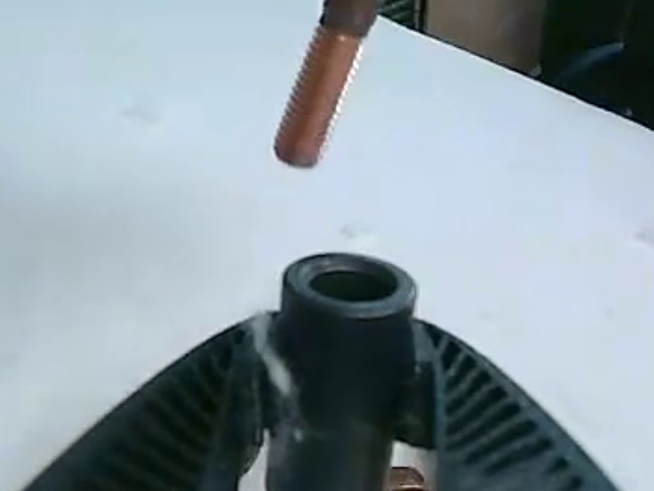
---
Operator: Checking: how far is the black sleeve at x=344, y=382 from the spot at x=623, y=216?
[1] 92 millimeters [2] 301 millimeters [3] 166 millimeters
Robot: [2] 301 millimeters
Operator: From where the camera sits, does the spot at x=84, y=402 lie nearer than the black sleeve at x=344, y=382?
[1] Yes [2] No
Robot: [2] No
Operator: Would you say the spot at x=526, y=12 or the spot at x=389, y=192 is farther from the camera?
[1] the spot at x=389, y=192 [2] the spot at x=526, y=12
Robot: [2] the spot at x=526, y=12
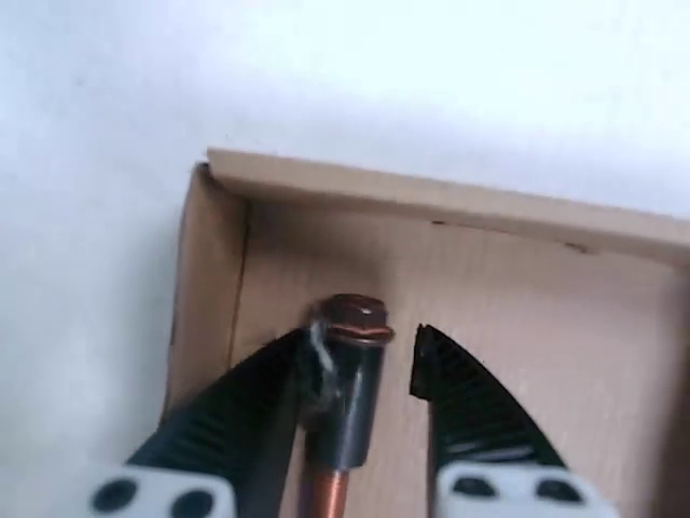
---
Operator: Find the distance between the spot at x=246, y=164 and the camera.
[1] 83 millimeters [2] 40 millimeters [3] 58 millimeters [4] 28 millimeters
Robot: [1] 83 millimeters
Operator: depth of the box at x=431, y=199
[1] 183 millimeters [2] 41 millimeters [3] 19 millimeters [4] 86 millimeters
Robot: [4] 86 millimeters
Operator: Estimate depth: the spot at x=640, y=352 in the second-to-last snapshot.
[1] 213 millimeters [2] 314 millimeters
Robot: [2] 314 millimeters
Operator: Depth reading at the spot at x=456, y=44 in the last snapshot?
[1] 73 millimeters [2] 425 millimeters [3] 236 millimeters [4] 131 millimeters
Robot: [4] 131 millimeters
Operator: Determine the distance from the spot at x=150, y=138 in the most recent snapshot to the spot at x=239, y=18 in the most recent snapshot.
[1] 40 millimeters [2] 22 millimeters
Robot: [1] 40 millimeters
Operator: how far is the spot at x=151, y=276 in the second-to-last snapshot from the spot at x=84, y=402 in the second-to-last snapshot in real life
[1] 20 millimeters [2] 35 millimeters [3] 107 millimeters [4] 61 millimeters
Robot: [4] 61 millimeters
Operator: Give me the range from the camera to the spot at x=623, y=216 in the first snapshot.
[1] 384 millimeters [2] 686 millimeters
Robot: [1] 384 millimeters
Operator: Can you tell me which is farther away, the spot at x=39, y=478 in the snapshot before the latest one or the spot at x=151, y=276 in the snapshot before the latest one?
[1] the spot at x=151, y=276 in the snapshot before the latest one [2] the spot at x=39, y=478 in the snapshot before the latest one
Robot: [1] the spot at x=151, y=276 in the snapshot before the latest one
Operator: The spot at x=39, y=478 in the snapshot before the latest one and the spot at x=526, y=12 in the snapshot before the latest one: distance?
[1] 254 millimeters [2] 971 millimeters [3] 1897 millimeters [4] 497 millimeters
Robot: [3] 1897 millimeters
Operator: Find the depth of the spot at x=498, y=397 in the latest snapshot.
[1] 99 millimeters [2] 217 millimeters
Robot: [1] 99 millimeters
